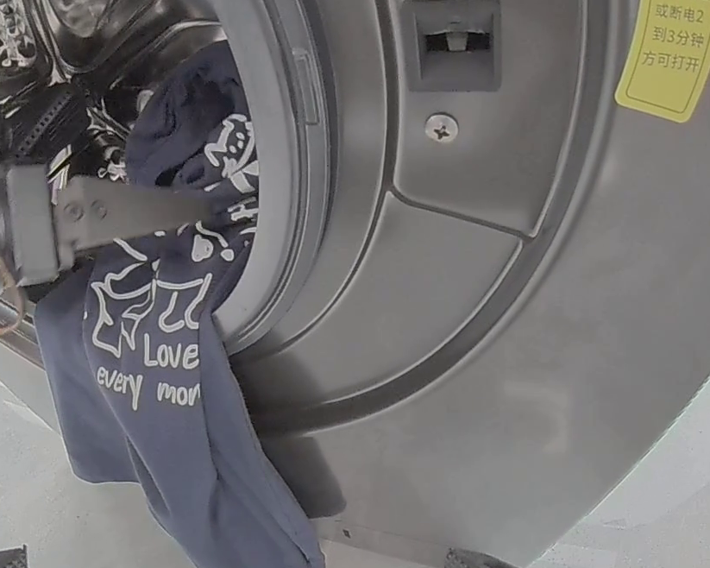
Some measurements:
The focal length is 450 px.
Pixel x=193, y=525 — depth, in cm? About 24.9 centimeters from the camera.
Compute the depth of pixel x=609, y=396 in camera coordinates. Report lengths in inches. That's 6.2 inches.
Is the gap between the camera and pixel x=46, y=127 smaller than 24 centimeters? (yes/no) no
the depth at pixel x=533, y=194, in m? 0.117 meters.
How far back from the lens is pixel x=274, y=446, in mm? That's 273 millimeters.
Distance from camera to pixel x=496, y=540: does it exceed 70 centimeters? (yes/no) no
